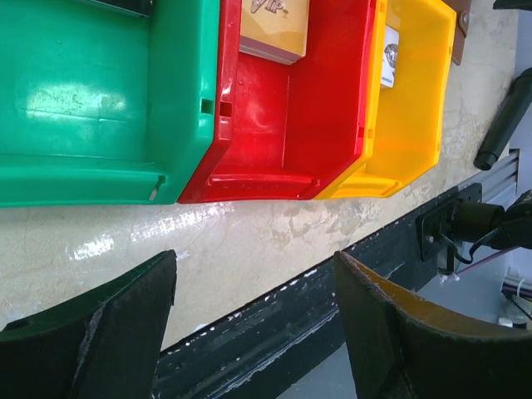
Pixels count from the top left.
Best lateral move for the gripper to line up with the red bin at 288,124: right.
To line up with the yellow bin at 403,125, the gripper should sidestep right.
